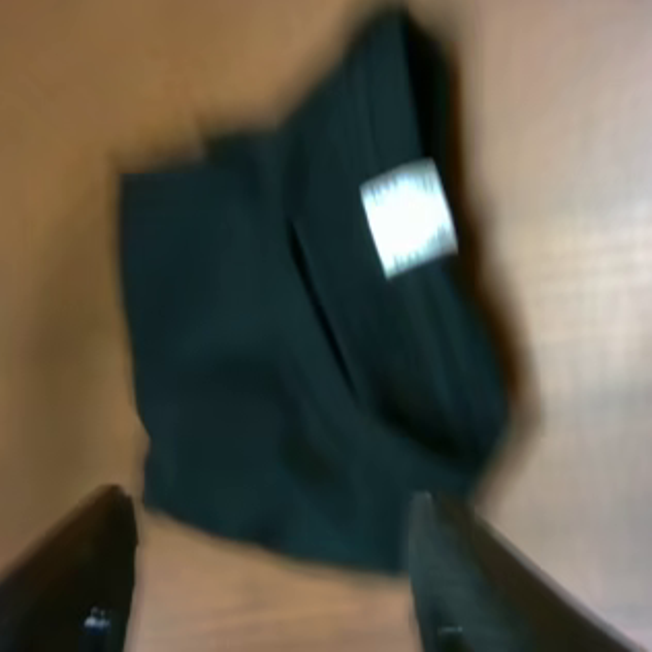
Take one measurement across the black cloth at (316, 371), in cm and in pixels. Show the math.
Real span ≈ 23.3 cm
Endpoints: (290, 116), (337, 564)
Apparent span = √((337 − 290)² + (564 − 116)²) = 450 px
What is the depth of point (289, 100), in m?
0.366
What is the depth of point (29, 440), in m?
0.518
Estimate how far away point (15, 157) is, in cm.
51.9
